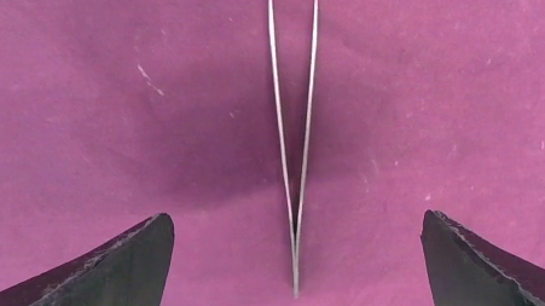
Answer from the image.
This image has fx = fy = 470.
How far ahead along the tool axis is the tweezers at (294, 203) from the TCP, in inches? 1
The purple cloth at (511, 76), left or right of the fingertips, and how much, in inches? right: 3
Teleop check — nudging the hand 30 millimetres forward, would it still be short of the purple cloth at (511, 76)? yes
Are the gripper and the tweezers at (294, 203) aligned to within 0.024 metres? no
